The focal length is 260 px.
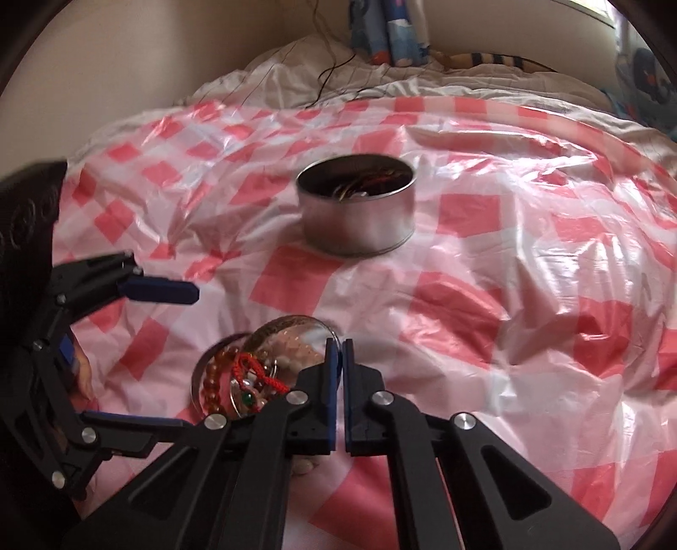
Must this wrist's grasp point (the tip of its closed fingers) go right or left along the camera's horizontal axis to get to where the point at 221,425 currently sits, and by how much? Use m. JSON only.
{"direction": "left", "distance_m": 0.037}

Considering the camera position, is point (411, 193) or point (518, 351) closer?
point (518, 351)

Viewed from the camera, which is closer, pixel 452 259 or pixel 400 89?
pixel 452 259

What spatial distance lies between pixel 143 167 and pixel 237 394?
39.1 cm

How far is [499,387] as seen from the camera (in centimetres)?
11.1

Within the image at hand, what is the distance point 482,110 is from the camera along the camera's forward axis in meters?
0.32

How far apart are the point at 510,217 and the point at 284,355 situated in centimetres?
19.7

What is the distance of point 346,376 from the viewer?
9.4cm

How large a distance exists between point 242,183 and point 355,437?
0.986 ft

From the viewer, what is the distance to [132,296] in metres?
0.13

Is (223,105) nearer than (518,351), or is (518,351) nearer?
(518,351)

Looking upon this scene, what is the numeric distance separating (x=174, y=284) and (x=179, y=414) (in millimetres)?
88

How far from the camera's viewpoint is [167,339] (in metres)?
0.18

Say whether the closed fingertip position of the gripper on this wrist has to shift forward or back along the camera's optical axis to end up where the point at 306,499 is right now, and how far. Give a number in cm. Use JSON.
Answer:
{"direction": "back", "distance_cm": 3.8}

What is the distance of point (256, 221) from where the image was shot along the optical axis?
0.822 ft

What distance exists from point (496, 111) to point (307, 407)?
485 millimetres

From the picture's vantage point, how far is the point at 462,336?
134 mm

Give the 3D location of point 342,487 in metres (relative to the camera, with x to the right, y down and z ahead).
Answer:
(0.001, 0.097, 0.096)

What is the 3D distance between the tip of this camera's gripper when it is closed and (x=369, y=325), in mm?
28

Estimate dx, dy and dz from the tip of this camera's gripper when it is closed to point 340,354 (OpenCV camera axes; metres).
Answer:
(-0.001, -0.005, -0.015)

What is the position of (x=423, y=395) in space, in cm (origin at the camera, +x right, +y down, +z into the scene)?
(4.3, 5.7, 12.0)

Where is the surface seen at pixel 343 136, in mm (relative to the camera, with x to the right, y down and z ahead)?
(6, -215, 336)

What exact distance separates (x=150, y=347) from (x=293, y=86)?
2.365 ft

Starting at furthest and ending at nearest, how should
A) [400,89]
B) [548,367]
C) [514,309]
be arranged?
1. [400,89]
2. [514,309]
3. [548,367]

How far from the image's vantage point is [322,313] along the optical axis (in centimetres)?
16.0

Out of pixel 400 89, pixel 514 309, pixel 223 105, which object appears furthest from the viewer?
pixel 400 89

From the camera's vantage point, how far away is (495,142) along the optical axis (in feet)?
0.85
